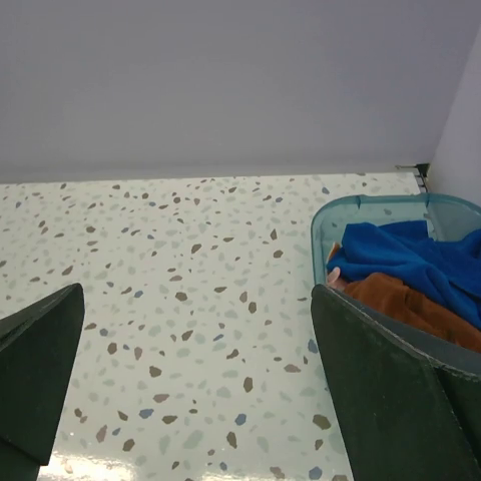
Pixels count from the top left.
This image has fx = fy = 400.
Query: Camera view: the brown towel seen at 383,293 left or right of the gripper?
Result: Right.
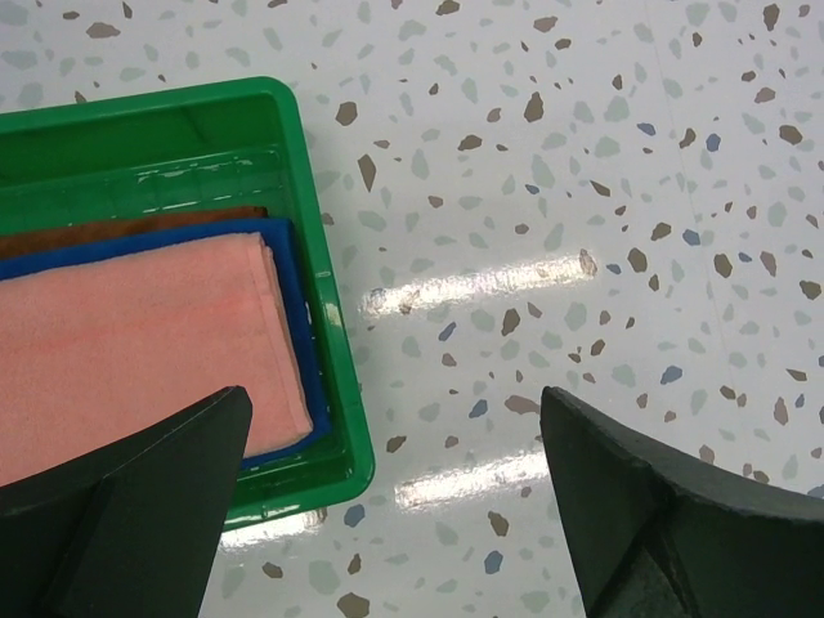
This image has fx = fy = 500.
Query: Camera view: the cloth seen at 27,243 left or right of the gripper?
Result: Left.
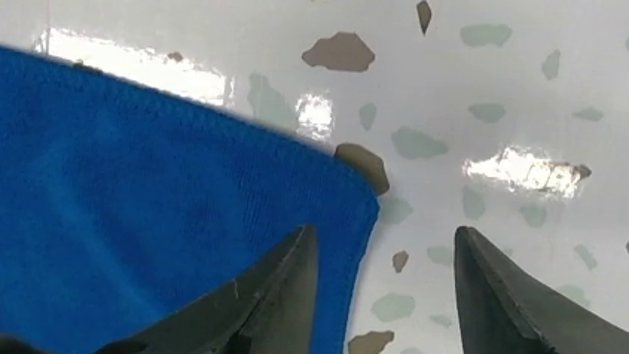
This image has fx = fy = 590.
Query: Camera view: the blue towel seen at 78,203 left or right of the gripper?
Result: Left.
